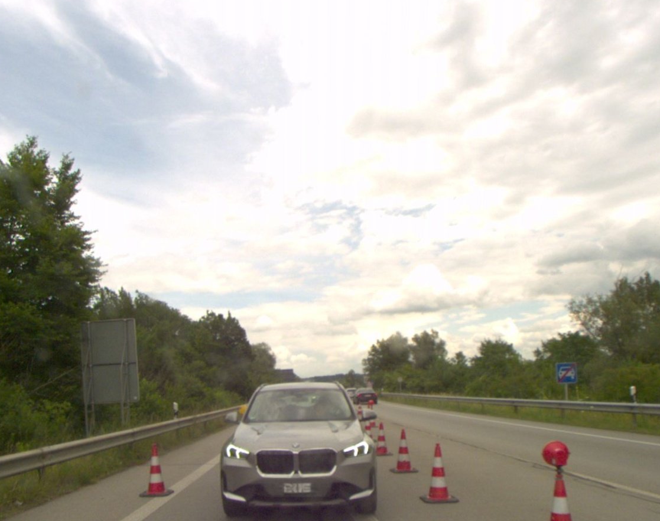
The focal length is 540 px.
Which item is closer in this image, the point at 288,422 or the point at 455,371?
the point at 288,422

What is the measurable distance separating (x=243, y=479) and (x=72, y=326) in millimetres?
11209

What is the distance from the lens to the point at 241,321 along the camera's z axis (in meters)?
51.3

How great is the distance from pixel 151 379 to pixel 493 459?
17440mm

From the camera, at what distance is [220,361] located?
4631 cm

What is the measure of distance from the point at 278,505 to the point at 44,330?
11.2 meters

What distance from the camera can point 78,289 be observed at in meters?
15.8

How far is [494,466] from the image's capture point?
400 inches

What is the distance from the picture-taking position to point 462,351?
3159 inches

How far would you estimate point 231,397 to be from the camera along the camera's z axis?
4026 cm

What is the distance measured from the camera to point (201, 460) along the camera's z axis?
11.9 m

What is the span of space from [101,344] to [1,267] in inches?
134

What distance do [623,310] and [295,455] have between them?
47.6 m

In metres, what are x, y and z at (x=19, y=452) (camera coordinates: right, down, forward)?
(-6.61, 3.95, 10.33)

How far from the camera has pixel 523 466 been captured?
10183 mm

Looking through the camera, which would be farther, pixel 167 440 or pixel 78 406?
pixel 78 406

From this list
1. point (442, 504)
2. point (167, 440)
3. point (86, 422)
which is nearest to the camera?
point (442, 504)

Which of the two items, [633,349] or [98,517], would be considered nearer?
[98,517]

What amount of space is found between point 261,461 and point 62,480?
18.1 ft

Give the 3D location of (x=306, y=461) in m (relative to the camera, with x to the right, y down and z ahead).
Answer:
(-0.24, 2.06, 5.29)

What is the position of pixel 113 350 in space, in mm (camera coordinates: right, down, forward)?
(-6323, 2568, 15041)

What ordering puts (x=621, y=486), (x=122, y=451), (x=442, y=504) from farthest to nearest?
(x=122, y=451), (x=621, y=486), (x=442, y=504)

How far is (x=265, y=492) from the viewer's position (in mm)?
5198
